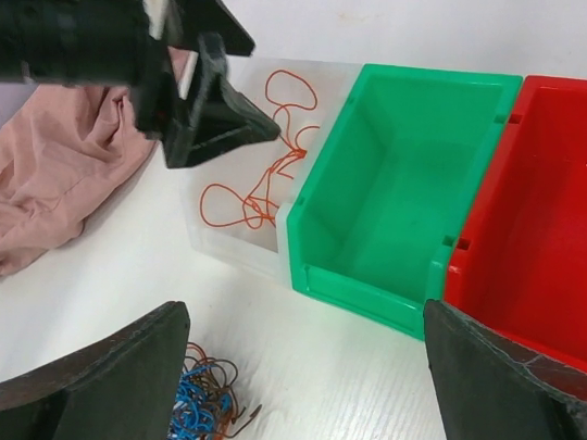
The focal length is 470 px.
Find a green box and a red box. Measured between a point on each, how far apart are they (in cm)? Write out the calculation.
Green box: at (388, 193), depth ≈ 40.2 cm
Red box: at (583, 269), depth ≈ 31.5 cm
Offset across the image ≈ 13.2 cm
Depth offset = 40.2 - 31.5 = 8.7 cm
Distance = √(offset across the image² + depth offset²) = √(13.2² + 8.7²) = 15.8 cm
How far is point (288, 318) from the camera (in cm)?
40.1
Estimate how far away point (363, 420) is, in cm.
34.2
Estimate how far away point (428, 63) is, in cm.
44.0
